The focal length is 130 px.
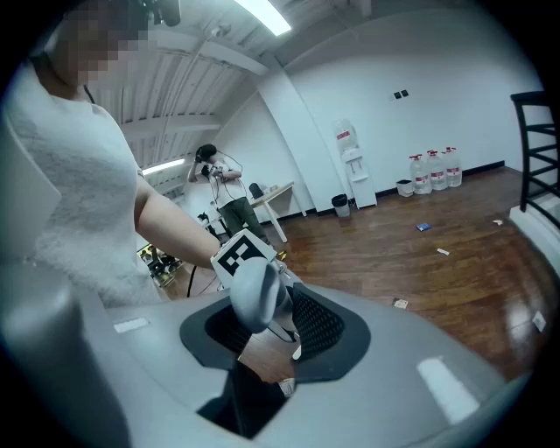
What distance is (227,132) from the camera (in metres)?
2.62

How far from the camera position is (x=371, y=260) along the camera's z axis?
0.95 m

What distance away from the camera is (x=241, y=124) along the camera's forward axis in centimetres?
237.7

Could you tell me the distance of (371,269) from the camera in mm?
874

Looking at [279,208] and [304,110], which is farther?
[279,208]

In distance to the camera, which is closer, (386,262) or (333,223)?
(386,262)

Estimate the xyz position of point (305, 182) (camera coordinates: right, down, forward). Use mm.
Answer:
(486, -586, 2150)

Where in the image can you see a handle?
(255, 296)

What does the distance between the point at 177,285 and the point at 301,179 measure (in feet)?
10.75

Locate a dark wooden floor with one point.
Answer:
(454, 281)

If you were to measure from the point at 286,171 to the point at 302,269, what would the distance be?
1.82m

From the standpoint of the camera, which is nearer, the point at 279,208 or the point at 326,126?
the point at 326,126

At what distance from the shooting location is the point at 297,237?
1972mm

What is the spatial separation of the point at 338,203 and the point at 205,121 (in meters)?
3.15

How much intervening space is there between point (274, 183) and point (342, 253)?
195.3 centimetres

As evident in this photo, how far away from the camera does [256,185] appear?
285.6 centimetres

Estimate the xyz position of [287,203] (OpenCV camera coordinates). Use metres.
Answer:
(0.225, -0.297, 2.786)

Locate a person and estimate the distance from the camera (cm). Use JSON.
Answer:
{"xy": [219, 189], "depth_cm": 163.2}

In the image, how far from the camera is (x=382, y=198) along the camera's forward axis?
1759 millimetres

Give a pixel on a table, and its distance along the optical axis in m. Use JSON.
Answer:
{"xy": [273, 194], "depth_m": 2.130}

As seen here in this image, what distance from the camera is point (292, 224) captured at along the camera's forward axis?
101.10 inches
